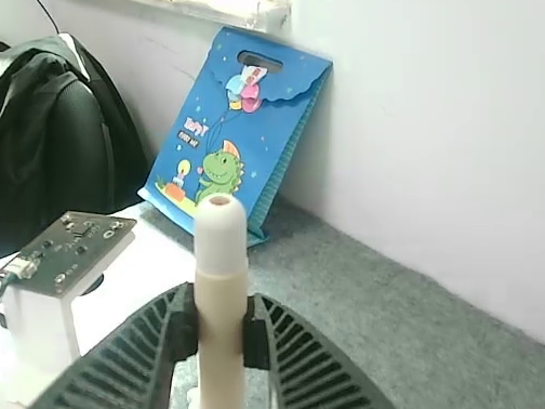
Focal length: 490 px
The depth of pixel (214, 58) is 0.713 m.
Seen from the camera, pixel (421, 363) lies at a depth of 0.481 m.
Pixel (344, 49) and pixel (161, 170) differ in depth, and the closer of them is pixel (344, 49).
The distance from the camera to pixel (387, 5) comes out to 0.507 m.
Measured from the camera, pixel (288, 268) is 0.607 m away.
Between pixel (387, 5) and pixel (421, 363), the distance is 0.359 m.
Measured from the camera, pixel (429, 106) is 0.511 m away.
